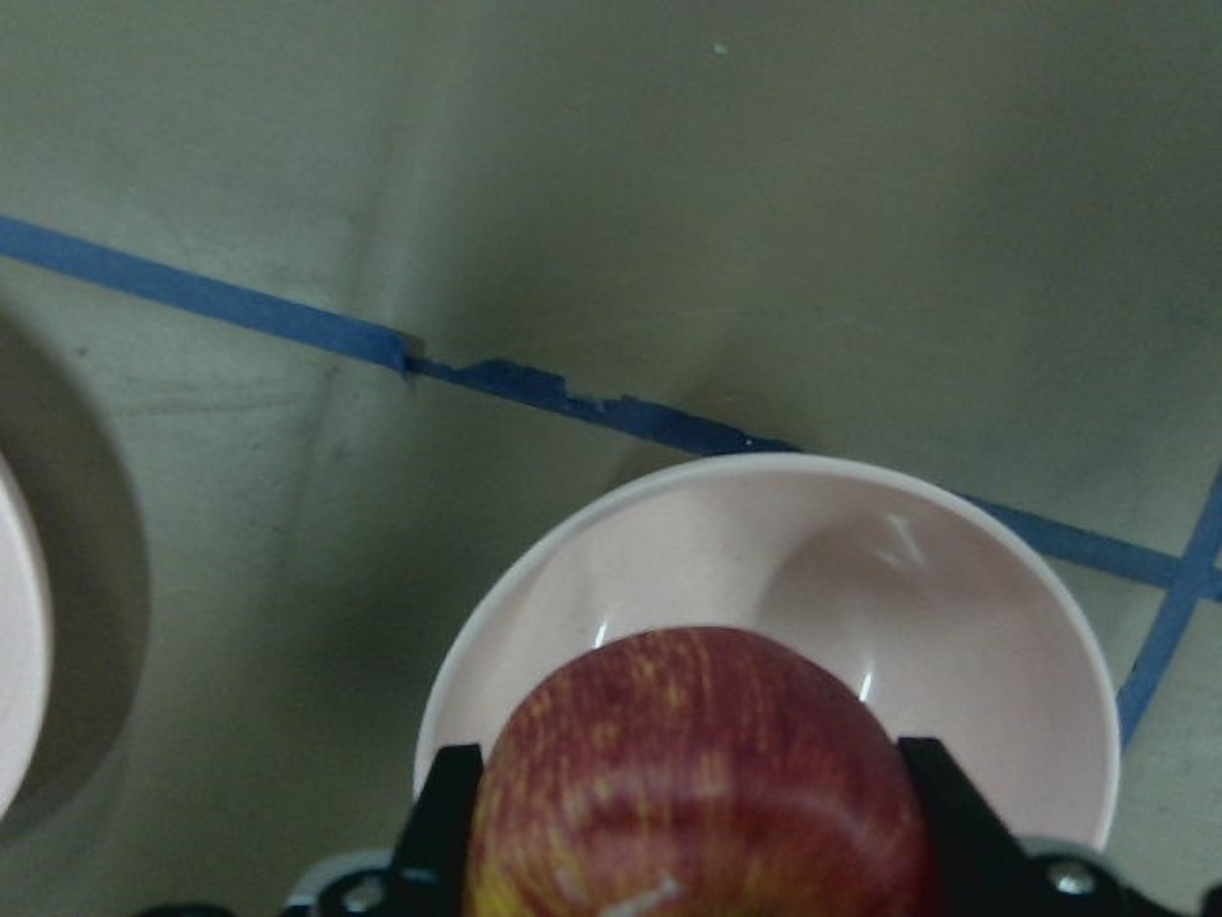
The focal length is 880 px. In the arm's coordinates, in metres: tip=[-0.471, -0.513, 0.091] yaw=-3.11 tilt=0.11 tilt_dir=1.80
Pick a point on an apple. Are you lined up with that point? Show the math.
Apple: at (690, 772)
Spot straight below the gripper: (654, 602)
Gap right in the picture ≈ -0.003 m
Gap up in the picture ≈ 0.025 m (measured in the arm's xy plane; from this camera angle, the point appears below the landing spot)
Picture right, in the arm's axes = (cos(yaw), sin(yaw)) = (cos(-3.11), sin(-3.11)) = (-1.000, -0.032)
Picture up, in the arm's axes = (-sin(yaw), cos(yaw)) = (0.032, -1.000)
Move = gap right × picture right + gap up × picture up = -0.003 × (-1.000, -0.032) + 0.025 × (0.032, -1.000) = (0.004, -0.025) m
Target = tip + move = (-0.471, -0.513) + (0.004, -0.025) = (-0.467, -0.538) m
Distance to move = √(0.004² + (-0.025)²) = 0.025 m
Lined up (within 0.02 m)? 0.025 ≥ 0.02, so no
